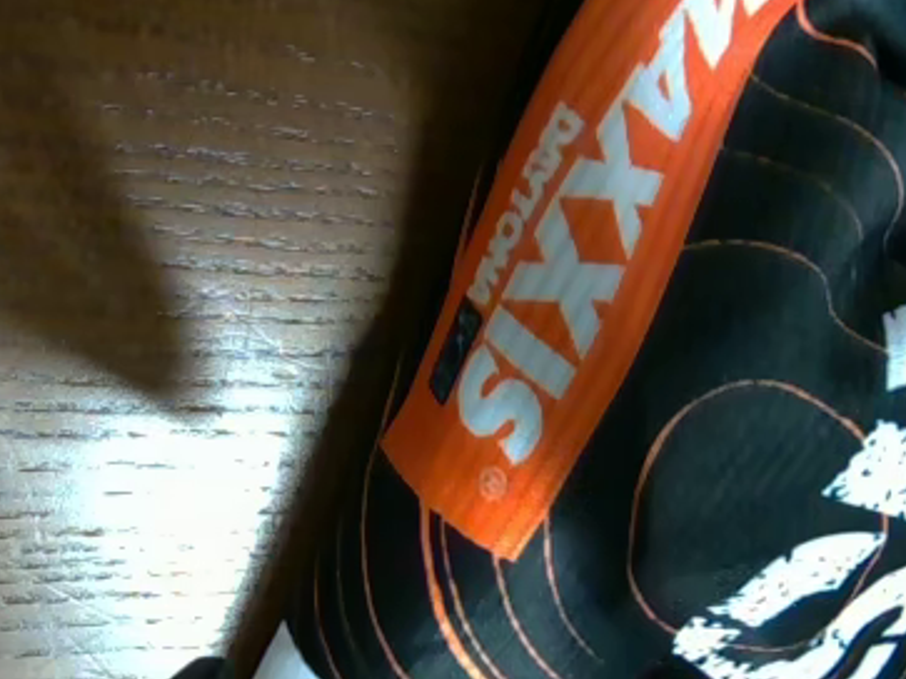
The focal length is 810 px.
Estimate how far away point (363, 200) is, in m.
0.11
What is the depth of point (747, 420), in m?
0.09
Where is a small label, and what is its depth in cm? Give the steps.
Location: (565, 268)
Opposite edges: (498, 180), (673, 265)
Span in pixels = √((673 - 498)² + (265 - 180)²) = 195 px
Real span ≈ 2.1 cm
Distance from the camera = focal length × real span / span in pixels = 810 × 2.1 / 195 = 8.7 cm
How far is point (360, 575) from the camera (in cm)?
10.5
